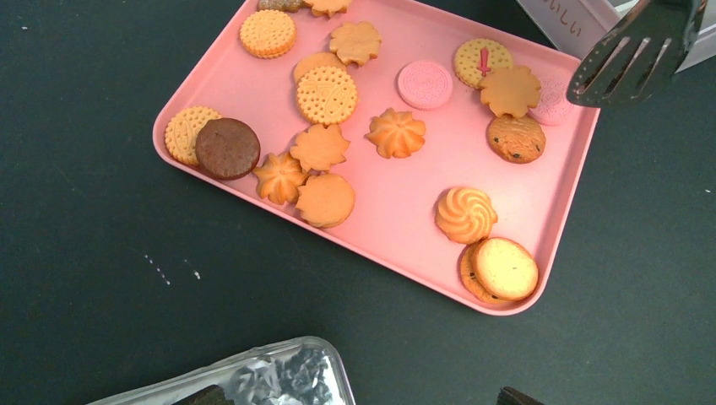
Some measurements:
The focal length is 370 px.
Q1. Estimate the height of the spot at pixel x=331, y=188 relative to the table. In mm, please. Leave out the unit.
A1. 17

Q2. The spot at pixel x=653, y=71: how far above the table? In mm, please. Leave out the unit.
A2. 88

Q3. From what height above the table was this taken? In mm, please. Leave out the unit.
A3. 253

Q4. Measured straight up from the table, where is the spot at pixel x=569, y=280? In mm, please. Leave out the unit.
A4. 0

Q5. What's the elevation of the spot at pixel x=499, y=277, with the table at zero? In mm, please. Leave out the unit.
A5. 16

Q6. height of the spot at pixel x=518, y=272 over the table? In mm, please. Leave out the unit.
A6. 16

